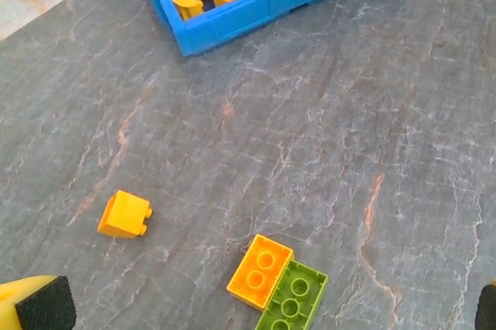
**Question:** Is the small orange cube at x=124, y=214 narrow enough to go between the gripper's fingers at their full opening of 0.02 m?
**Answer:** no

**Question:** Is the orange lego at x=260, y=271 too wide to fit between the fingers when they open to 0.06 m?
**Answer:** no

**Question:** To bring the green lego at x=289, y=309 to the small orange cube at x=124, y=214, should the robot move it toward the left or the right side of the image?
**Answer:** left

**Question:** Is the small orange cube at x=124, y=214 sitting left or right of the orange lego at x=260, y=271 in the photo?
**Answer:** left

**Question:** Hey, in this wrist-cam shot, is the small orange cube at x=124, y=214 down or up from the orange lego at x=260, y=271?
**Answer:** up

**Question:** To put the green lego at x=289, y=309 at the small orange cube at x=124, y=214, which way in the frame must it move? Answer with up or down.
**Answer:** up

